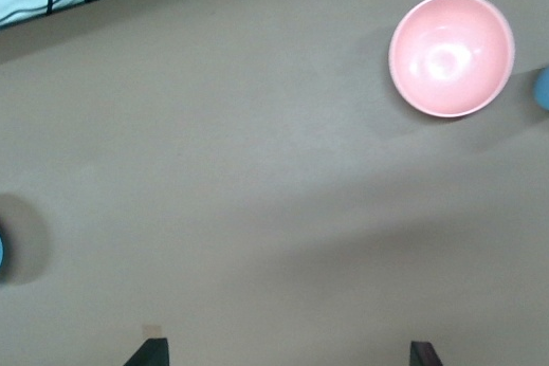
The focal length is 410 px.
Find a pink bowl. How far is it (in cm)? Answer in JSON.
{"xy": [451, 54], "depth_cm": 49.3}
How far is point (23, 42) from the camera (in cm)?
54.8
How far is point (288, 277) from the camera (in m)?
0.559
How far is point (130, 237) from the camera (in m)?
0.571
